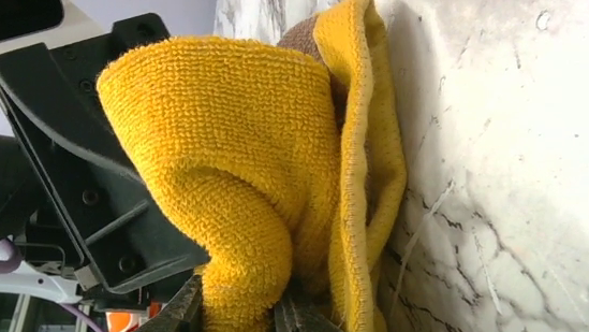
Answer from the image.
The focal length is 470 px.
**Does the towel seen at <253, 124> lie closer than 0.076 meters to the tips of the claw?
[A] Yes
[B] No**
[A]

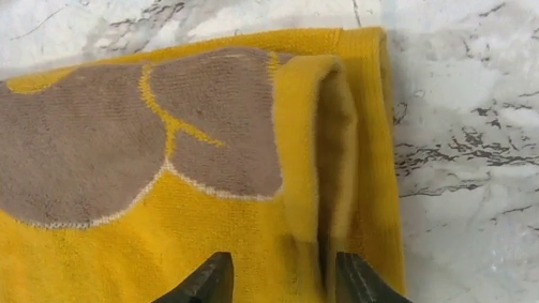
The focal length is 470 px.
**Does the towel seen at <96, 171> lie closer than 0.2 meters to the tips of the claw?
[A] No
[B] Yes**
[B]

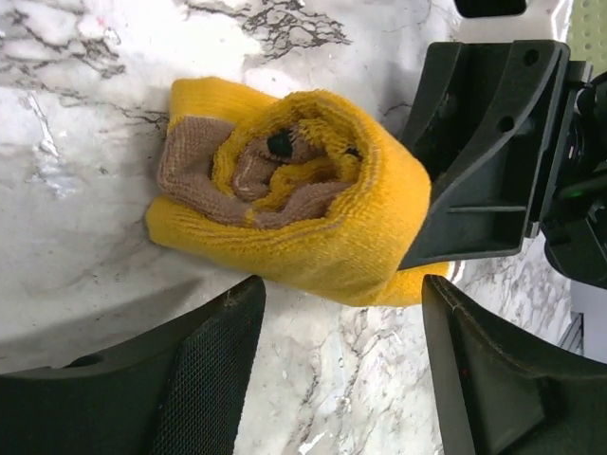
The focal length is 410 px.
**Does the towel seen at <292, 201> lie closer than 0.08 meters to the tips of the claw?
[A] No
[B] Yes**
[B]

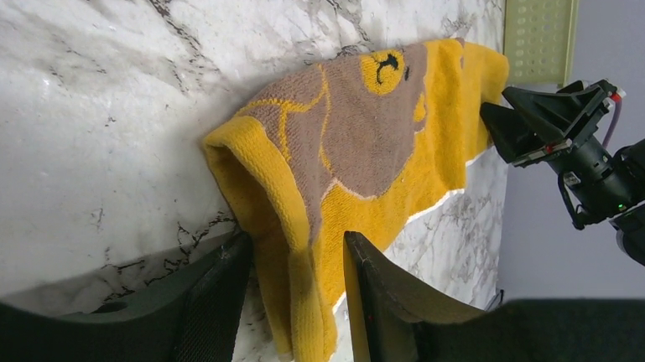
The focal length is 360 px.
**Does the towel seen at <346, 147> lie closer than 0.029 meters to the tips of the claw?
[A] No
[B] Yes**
[A]

